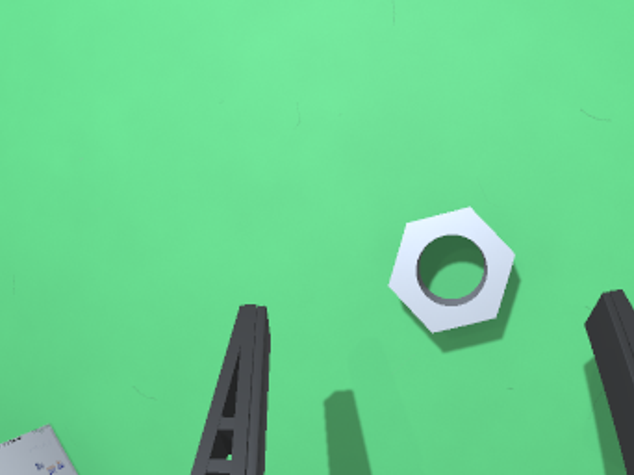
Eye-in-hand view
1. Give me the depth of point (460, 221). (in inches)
6
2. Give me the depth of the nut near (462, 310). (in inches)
6
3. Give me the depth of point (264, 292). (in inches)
7
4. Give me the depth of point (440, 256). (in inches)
7
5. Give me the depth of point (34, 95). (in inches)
8
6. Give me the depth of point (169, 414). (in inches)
8
